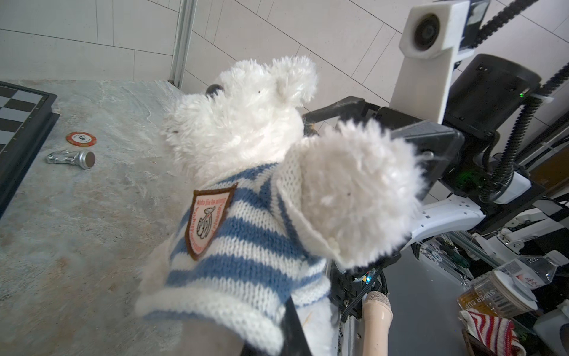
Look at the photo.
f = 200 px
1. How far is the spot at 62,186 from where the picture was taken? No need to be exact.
about 299 millimetres
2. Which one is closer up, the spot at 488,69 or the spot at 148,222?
the spot at 488,69
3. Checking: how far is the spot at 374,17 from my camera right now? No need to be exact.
about 510 millimetres
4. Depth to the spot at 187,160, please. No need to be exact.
about 136 millimetres
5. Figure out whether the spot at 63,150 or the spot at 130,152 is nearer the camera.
the spot at 63,150
